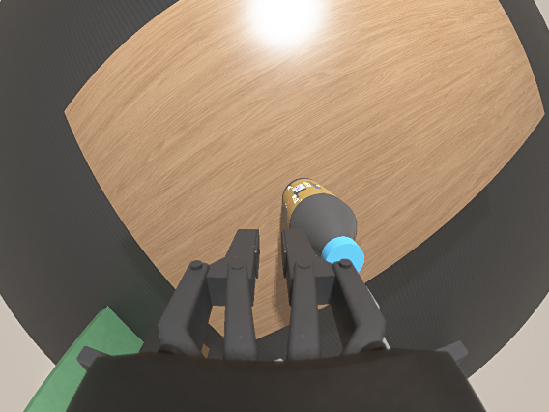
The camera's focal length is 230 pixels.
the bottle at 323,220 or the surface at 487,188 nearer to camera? The bottle at 323,220 sits closer.
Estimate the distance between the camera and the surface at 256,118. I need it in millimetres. Estimated at 321mm.
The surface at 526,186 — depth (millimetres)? 1176mm or so.
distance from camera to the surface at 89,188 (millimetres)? 1100mm, roughly.
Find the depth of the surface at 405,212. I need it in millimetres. Close to 365mm.
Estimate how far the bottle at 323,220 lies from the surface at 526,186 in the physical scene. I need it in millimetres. ~2552mm
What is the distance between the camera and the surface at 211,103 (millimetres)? Close to 313mm.
